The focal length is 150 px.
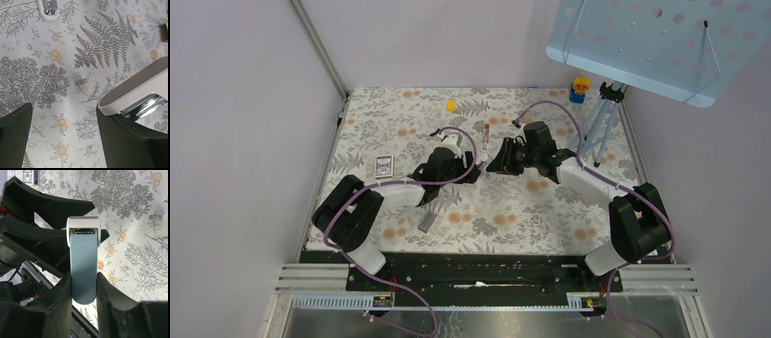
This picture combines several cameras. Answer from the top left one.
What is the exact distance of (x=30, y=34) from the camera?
196 millimetres

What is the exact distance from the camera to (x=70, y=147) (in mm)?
205

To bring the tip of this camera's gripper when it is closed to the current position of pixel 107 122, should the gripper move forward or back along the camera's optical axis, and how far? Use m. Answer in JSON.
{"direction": "back", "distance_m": 0.036}

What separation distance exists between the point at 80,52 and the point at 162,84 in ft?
0.515

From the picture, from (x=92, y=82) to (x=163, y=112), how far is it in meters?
0.172

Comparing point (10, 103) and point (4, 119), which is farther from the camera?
point (10, 103)

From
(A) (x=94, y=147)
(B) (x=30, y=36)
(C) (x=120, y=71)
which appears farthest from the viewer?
(C) (x=120, y=71)

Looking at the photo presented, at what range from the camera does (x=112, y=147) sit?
0.101 m

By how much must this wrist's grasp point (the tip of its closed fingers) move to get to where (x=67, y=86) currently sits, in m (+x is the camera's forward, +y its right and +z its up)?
(0.066, -0.005, 0.017)

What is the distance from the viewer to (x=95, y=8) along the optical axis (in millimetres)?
259

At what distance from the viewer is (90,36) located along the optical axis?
0.808ft

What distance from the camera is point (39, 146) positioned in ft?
0.603

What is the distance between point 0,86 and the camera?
0.555 ft

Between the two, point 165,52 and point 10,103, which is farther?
point 165,52

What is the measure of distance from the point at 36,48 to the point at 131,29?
0.622ft

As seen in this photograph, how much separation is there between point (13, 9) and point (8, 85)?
0.100 metres

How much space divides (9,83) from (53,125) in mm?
78

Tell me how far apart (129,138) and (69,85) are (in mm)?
149

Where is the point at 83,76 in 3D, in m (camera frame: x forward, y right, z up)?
(0.229, -0.002, 0.012)

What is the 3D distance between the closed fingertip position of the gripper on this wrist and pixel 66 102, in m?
0.063

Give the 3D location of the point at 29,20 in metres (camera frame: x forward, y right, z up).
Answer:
(0.197, -0.074, 0.087)

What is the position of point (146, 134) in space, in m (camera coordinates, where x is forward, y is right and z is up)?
(0.072, 0.028, -0.023)

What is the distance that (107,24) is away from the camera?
268mm

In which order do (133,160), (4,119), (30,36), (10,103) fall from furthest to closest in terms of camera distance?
1. (30,36)
2. (10,103)
3. (4,119)
4. (133,160)

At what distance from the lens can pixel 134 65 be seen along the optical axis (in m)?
0.288

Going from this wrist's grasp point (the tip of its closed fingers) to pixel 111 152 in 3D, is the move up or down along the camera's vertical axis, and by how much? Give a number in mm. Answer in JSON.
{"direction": "down", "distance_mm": 26}
